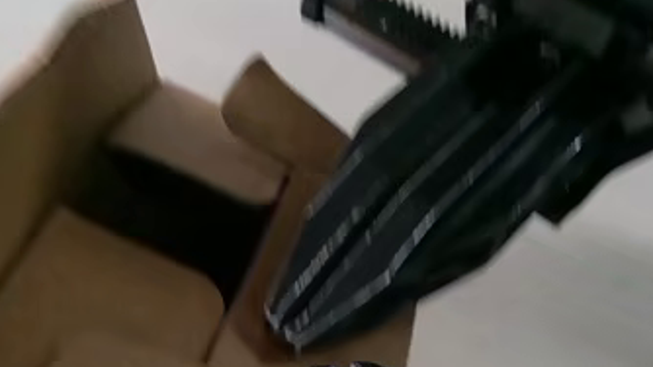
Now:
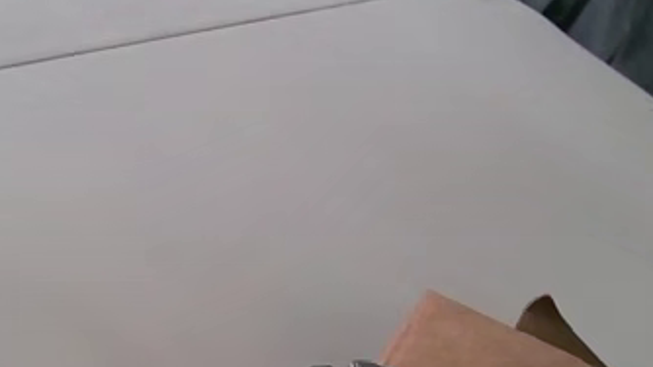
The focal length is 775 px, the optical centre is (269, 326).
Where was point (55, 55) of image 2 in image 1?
out of view
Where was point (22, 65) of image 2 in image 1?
out of view
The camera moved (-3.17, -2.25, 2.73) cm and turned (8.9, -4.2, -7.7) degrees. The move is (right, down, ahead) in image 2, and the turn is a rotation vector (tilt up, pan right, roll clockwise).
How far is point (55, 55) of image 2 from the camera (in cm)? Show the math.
Match in image 1: out of view, so can't triangulate
Depth: about 27.6 cm
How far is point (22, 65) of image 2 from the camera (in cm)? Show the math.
Match in image 1: out of view, so can't triangulate
Depth: about 26.6 cm
